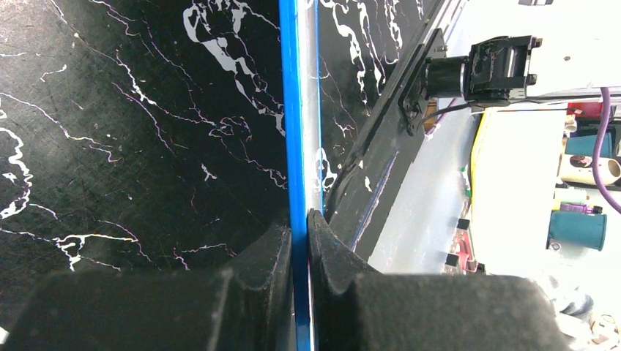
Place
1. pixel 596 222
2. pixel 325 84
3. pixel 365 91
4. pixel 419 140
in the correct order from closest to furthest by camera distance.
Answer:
pixel 325 84 < pixel 365 91 < pixel 419 140 < pixel 596 222

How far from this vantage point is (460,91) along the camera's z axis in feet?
1.561

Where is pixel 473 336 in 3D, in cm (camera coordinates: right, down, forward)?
(1.6, 1.5, 2.9)

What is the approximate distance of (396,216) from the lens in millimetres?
501

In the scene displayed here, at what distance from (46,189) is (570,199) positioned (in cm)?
324.3

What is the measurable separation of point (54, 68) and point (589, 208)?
10.188 ft

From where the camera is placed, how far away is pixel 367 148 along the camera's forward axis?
0.407 m

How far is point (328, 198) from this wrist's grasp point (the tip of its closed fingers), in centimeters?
20.2

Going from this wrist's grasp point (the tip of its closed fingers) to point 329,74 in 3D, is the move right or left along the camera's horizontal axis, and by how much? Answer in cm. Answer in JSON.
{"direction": "right", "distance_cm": 2.7}

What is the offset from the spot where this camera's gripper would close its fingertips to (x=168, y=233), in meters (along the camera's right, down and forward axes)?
(-0.087, 0.018, 0.057)

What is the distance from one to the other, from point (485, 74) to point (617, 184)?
113.97 inches

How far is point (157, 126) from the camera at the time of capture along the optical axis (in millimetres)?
193

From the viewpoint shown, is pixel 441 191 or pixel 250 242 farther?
pixel 441 191

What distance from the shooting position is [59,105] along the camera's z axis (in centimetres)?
15.4

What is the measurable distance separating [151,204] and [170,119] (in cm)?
5.4

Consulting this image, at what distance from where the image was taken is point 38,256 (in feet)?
0.506

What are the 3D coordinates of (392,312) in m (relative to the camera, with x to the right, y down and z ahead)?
(0.009, 0.013, 0.031)

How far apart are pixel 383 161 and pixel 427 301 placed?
1.397ft

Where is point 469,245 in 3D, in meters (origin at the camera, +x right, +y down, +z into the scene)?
(0.465, 0.189, 0.889)

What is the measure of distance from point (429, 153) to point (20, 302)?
22.90 inches

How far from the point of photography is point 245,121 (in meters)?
0.246

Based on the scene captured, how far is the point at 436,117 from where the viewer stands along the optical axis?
57.6 centimetres

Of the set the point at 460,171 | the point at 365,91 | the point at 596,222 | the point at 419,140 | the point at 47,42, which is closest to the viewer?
the point at 47,42

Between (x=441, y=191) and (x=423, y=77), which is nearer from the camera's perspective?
(x=423, y=77)

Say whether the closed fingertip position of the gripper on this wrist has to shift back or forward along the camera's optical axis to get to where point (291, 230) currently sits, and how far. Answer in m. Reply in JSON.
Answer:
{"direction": "back", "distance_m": 0.038}

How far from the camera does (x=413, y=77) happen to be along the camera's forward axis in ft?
1.562

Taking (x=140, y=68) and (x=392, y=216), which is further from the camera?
(x=392, y=216)
